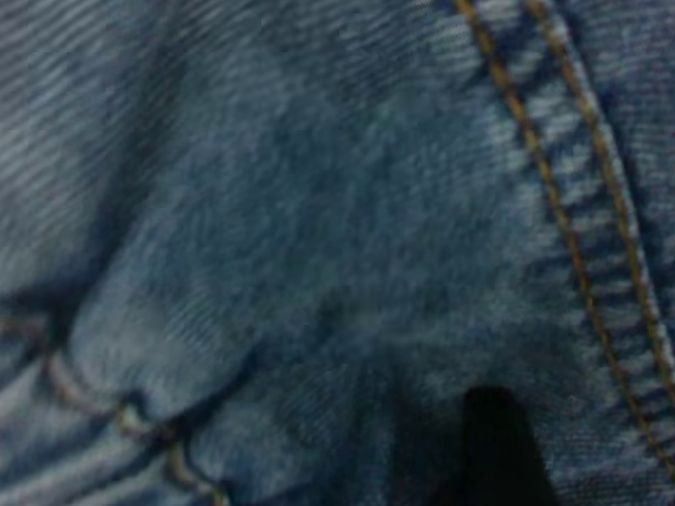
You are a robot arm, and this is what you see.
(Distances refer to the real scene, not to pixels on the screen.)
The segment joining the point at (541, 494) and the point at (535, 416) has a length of 1.0 in.
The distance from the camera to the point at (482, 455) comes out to 4.0 in.
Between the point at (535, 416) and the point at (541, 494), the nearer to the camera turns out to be the point at (541, 494).
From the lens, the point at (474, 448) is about 4.2 in away.
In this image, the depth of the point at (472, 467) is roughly 3.9 in.
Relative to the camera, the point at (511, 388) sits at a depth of 4.6 in.
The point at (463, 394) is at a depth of 4.5 in.
